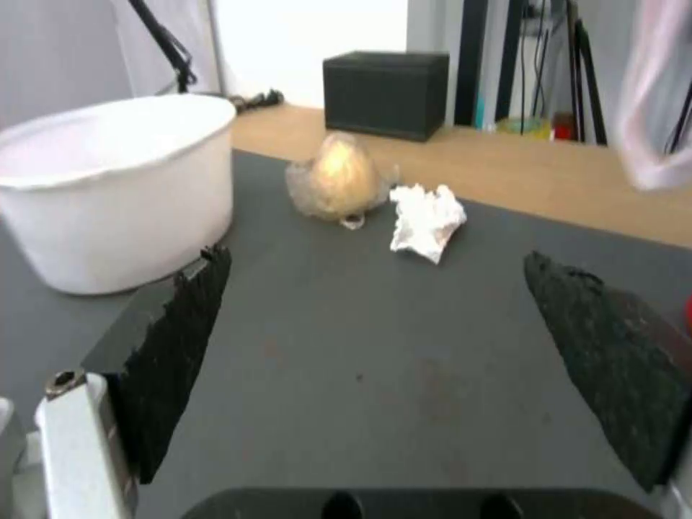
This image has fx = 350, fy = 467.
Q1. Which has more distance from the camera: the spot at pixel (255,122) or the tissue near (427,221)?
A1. the spot at pixel (255,122)

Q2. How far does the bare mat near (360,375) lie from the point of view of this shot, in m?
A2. 0.25 m

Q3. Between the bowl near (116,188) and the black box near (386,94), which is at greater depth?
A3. the black box

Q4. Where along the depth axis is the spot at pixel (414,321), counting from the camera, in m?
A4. 0.29 m

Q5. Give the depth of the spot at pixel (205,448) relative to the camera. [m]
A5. 0.22 m

